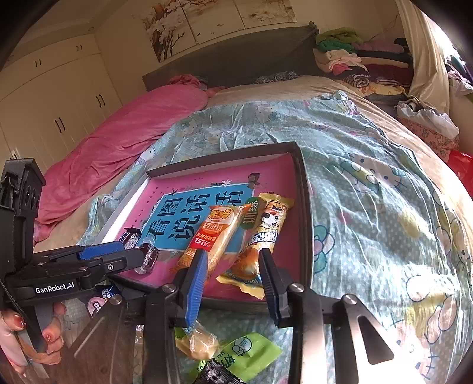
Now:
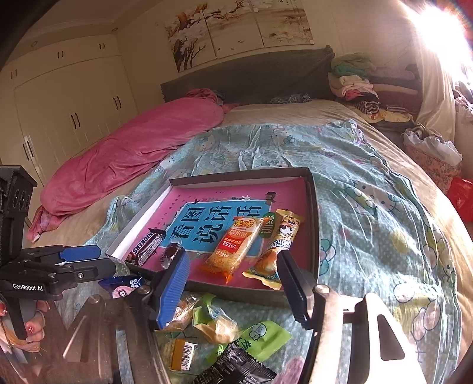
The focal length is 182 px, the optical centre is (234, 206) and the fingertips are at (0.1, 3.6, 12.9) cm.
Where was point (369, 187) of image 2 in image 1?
[368, 160]
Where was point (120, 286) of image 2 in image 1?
[92, 297]
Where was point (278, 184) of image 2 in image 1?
[262, 164]
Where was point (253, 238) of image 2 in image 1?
[231, 232]
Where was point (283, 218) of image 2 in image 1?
[267, 204]
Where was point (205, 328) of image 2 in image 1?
[179, 343]
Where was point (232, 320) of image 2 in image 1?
[211, 333]
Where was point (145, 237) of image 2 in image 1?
[120, 239]
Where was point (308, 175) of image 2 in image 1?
[296, 150]
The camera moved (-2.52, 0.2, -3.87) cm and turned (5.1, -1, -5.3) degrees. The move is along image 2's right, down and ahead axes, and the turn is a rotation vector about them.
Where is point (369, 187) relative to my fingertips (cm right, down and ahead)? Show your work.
Same point in image 1: (368, 160)
Lens distortion: too large to triangulate
Estimated depth ≈ 24.7 cm
Right of the camera ≈ 22.9 cm
Down from the camera ≈ -3.3 cm
Offset = (right, down, depth) - fingertips = (22.9, -3.3, 24.7) - (0.1, 3.6, 12.9) = (22.8, -6.9, 11.8) cm
Between the fingers? no
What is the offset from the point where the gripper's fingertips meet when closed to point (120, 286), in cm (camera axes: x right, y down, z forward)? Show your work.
Same point in image 1: (92, 297)
Lens distortion: too large to triangulate
Estimated depth ≈ 16.4 cm
Right of the camera ≈ -13.1 cm
Down from the camera ≈ 9.1 cm
Offset = (right, down, depth) - fingertips = (-13.1, 9.1, 16.4) - (0.1, 3.6, 12.9) = (-13.2, 5.5, 3.5) cm
Between the fingers? no
